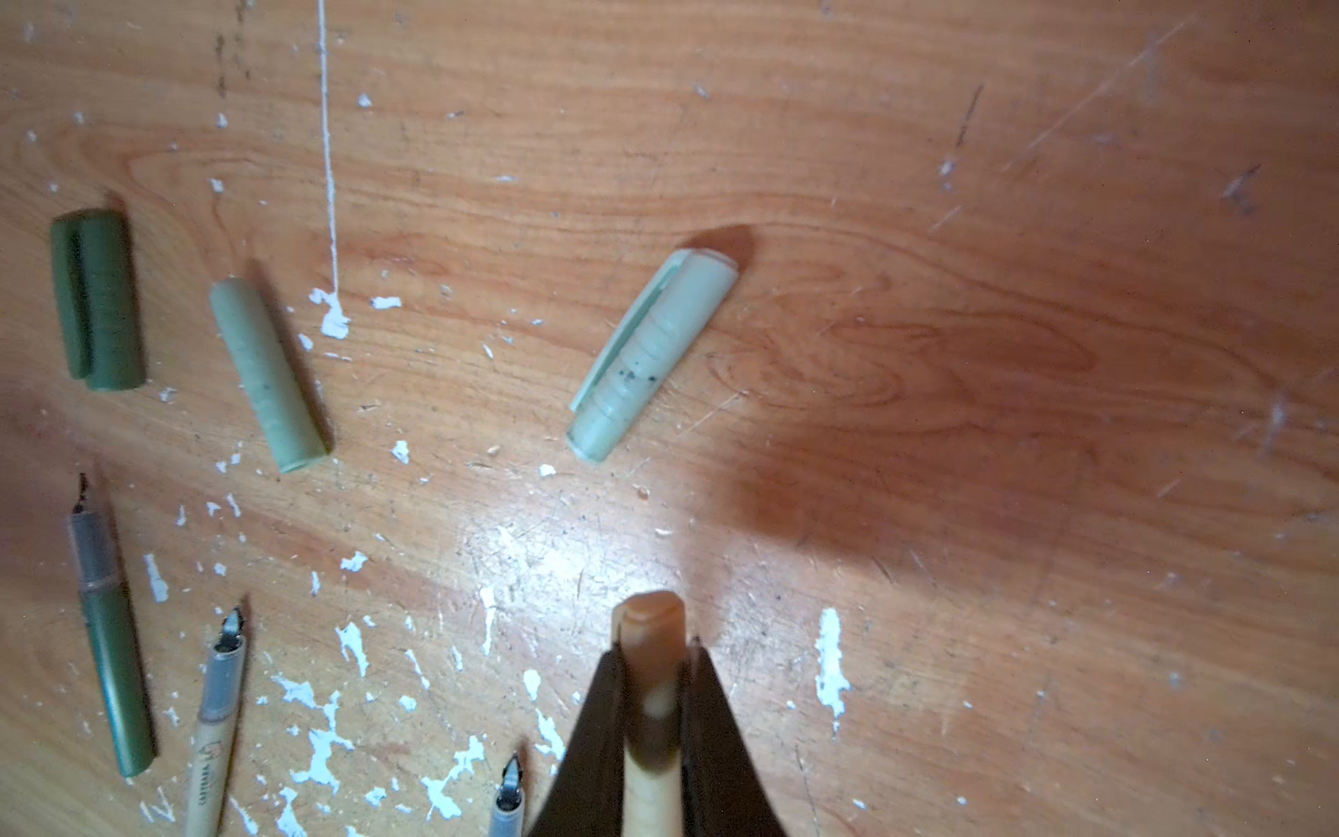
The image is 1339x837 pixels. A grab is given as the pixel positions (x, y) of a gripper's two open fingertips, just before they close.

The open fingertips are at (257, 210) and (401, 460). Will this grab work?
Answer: No

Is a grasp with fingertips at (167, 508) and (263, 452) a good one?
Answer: No

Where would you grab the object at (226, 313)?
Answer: [[239, 405], [340, 361]]

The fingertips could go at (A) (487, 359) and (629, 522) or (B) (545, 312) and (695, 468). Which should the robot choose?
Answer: B

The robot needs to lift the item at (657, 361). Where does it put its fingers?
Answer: [[582, 508], [736, 176]]

